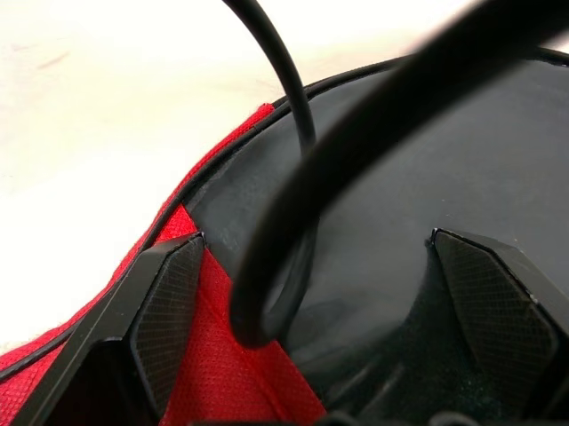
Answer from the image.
Query: Assess if the surface at (134, 196) is at a larger distance from the camera than the surface at (388, 322).
Result: Yes.
Query: Is it the case that the surface at (79, 211) is closer to the camera than the surface at (489, 386)?
Result: No.
Query: For this photo, is the surface at (205, 224) or the surface at (517, 355) closer to the camera?
Result: The surface at (517, 355).
Query: Estimate the camera's range to the surface at (503, 245). I need it in inches.
Result: ~3.2 inches.
